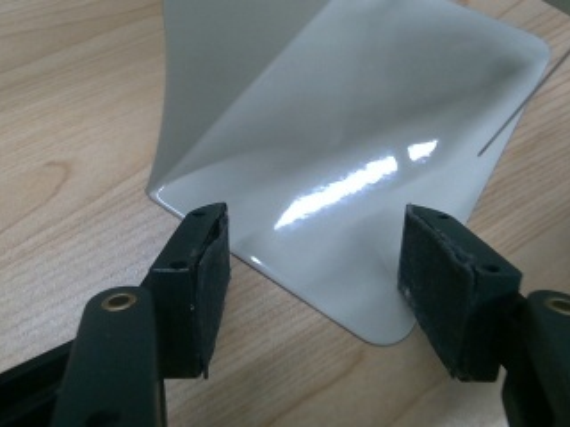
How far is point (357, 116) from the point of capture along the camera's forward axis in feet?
0.438

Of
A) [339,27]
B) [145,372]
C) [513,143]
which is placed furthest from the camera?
[339,27]

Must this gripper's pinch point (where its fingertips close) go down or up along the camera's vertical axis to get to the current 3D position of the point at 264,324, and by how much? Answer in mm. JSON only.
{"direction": "down", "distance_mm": 22}

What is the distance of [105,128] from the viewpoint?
12.7cm

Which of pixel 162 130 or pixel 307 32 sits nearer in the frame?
pixel 162 130

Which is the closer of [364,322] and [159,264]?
[159,264]

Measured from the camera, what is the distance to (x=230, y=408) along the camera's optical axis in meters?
0.094

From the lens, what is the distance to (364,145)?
0.421 feet

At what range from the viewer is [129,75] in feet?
0.450

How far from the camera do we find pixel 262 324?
10.3 cm

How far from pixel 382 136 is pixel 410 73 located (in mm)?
32

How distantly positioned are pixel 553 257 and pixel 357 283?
0.060 m

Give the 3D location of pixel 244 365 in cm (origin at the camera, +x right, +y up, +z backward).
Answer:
(-1.0, -3.9, -9.8)

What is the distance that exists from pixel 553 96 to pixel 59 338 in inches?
7.01

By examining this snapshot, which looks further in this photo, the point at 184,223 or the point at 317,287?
the point at 317,287

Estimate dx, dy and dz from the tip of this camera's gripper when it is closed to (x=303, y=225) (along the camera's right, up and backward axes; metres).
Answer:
(-0.002, 0.004, -0.001)

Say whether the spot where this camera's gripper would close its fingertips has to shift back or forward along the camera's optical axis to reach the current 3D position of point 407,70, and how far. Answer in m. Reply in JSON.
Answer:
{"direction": "forward", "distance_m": 0.030}

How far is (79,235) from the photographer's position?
111mm

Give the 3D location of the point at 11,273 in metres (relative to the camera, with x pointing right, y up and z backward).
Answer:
(-0.076, -0.017, -0.106)

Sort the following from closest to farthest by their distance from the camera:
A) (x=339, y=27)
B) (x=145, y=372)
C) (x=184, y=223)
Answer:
(x=145, y=372) → (x=184, y=223) → (x=339, y=27)

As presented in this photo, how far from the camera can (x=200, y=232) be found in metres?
0.080

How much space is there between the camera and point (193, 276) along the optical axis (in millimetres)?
69

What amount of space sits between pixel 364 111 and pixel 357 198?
0.035m

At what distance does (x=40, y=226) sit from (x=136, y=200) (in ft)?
0.093

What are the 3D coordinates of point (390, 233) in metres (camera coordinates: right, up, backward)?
(0.031, -0.006, -0.115)

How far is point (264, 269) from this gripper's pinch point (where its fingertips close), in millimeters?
16

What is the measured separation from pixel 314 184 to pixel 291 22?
0.241ft
